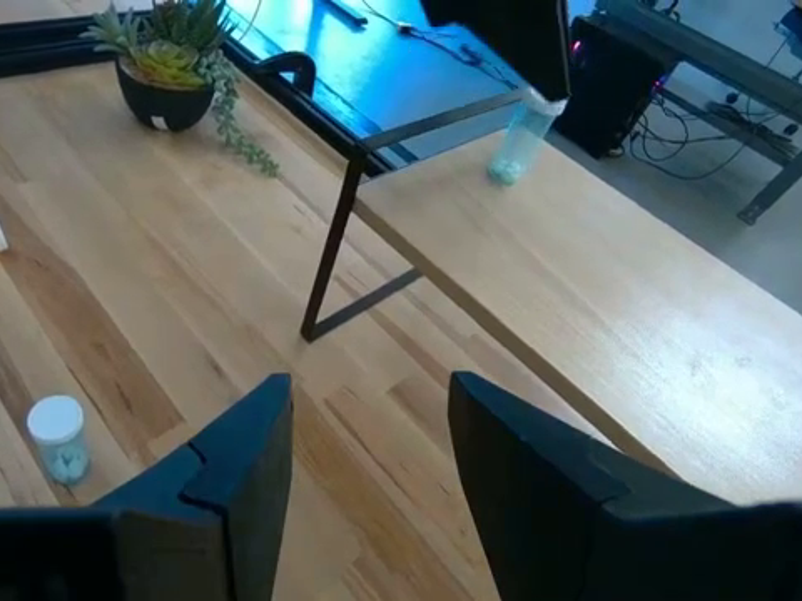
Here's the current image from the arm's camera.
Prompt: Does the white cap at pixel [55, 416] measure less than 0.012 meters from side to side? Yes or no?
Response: no

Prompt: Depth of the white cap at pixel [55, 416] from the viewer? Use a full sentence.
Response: The estimated depth of the white cap at pixel [55, 416] from the camera is 0.285 meters.

